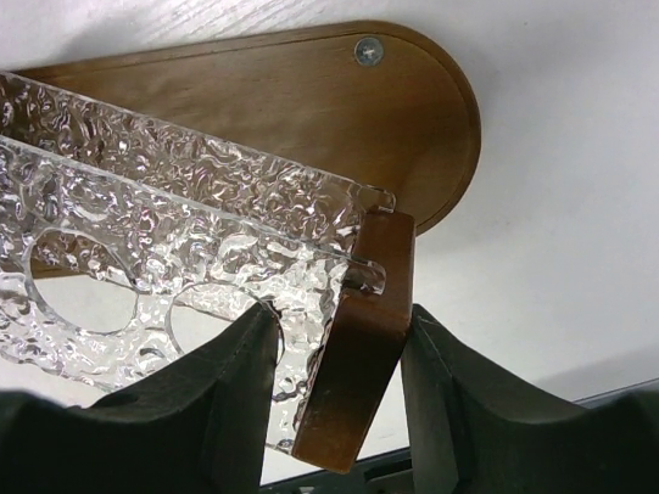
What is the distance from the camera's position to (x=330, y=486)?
14.18 inches

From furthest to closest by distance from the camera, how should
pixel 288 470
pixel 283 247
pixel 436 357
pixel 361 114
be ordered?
pixel 288 470 > pixel 361 114 > pixel 283 247 > pixel 436 357

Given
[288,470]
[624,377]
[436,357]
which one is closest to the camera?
[436,357]

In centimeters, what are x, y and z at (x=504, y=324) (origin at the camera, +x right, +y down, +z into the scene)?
(10.4, 4.6, 28.0)

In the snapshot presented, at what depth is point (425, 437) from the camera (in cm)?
10.7

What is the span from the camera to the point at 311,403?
12.7 cm

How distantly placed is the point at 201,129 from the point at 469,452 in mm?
182

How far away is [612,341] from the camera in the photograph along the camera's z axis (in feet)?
0.92

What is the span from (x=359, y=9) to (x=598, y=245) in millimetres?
172

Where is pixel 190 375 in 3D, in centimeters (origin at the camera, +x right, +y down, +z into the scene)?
(-2.5, 2.3, 8.7)

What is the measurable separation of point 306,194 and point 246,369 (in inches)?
3.05

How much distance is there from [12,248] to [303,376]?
0.09 meters

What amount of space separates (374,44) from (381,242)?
0.302 ft

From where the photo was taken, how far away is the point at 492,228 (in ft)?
0.82

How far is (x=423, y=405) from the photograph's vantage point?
10.9 centimetres

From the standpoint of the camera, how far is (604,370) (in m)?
0.29

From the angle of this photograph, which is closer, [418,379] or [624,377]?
[418,379]

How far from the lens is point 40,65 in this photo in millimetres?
231

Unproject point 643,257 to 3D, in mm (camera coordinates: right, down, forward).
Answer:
(171, 6, 253)

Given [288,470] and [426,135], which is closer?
[426,135]

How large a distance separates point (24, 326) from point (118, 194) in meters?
0.06

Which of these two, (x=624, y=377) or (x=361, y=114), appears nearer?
(x=361, y=114)

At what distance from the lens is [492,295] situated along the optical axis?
0.888ft
